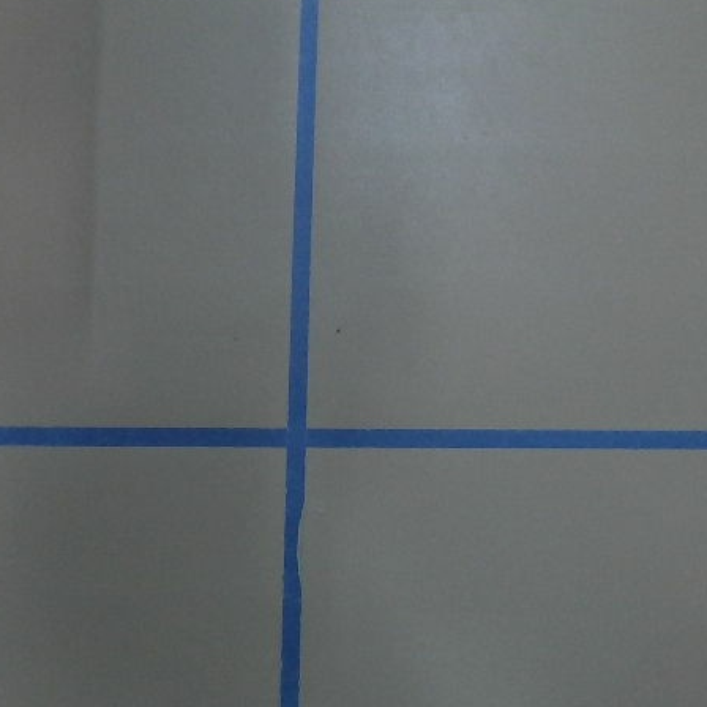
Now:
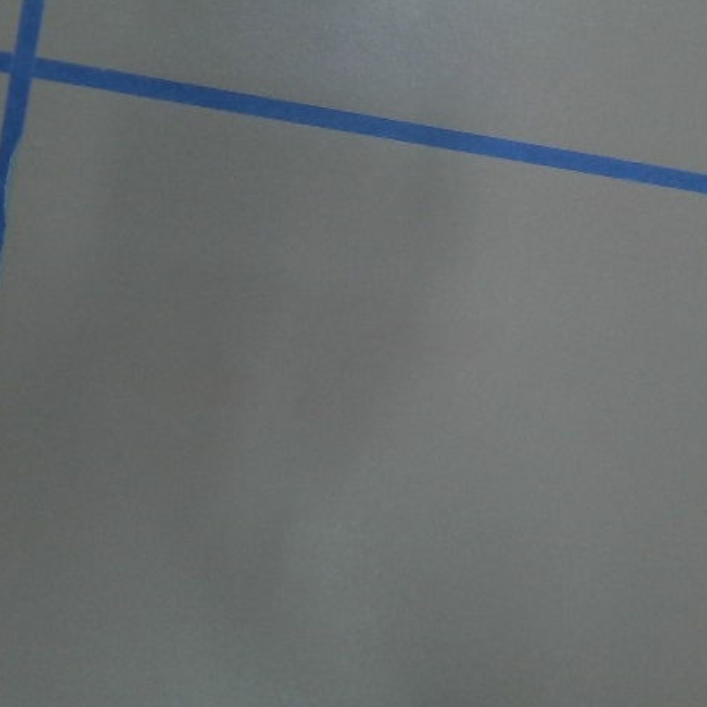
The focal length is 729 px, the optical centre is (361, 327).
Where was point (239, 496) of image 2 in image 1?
out of view
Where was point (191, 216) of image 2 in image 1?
[466, 554]
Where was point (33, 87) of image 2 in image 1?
[308, 456]
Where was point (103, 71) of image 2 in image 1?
[367, 432]
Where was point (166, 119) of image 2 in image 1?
[429, 466]
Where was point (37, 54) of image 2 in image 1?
[307, 426]
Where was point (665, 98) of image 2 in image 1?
out of view
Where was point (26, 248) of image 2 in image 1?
[322, 610]
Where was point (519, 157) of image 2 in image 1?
out of view
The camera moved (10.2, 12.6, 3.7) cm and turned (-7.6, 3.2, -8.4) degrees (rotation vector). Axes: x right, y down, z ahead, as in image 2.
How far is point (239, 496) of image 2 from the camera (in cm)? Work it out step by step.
Same point in image 1: out of view, so can't triangulate
Depth ≈ 36.0 cm
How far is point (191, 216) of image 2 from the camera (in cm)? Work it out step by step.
Same point in image 1: (466, 554)
Lens distortion: small
Without the rotation = (466, 554) rotated by (7.6, -3.2, 8.4) degrees = (396, 460)
Shift in y = 460 - 216 = 244 px
Pixels from centre = 460 - 327 = 133 px
Depth = (focal length × move down - pixels from centre × move ahead) / shift = (729 × 12.6 - 133 × 3.7) / 244 = (9185.4 - 492.1) / 244 = 8693.3 / 244 = 35.6 cm
